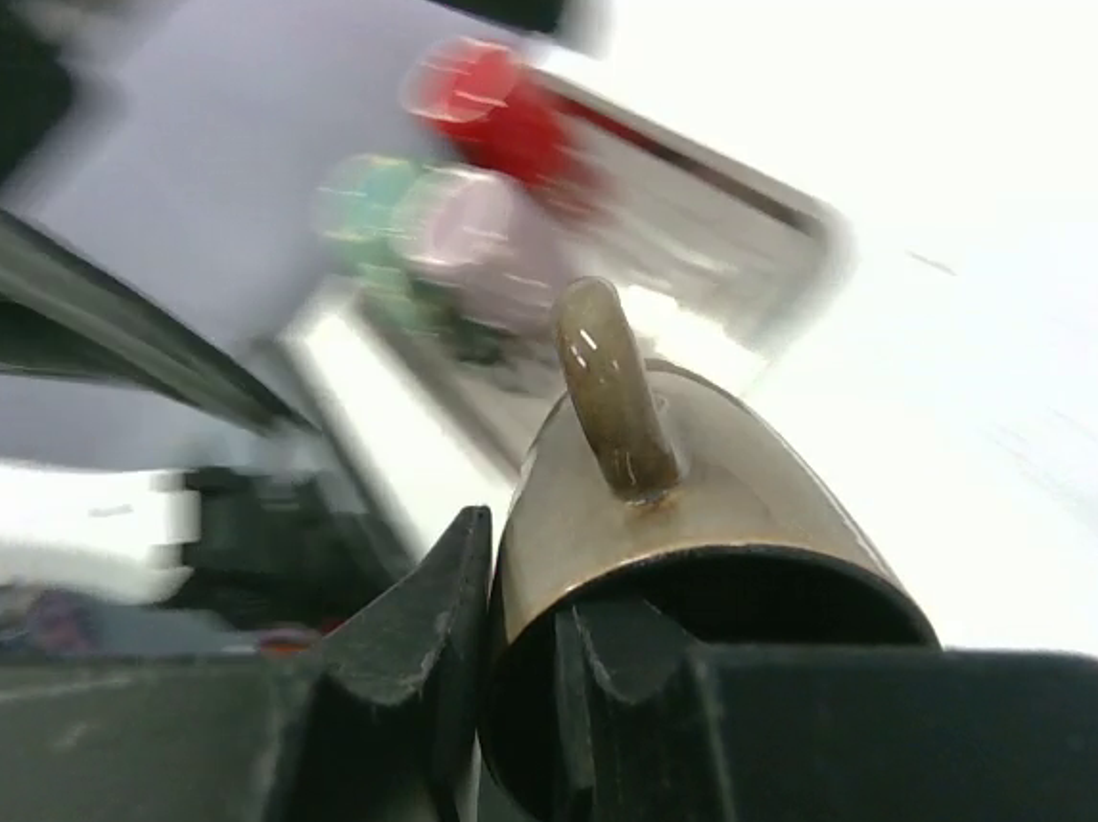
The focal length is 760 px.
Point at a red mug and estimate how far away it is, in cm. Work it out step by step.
Pixel: (474, 91)
Endpoints: (463, 153), (529, 71)
Apparent span = √((529 - 463)² + (153 - 71)²) = 105 px
Physical span ≈ 7.4 cm
Distance = focal length · physical span / apparent span = 760 · 7.4 / 105 = 53.6 cm
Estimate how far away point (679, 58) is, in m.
0.563
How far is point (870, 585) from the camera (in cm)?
10.0
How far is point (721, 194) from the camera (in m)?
0.498
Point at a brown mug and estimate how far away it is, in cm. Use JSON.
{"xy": [662, 493], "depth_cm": 10.0}
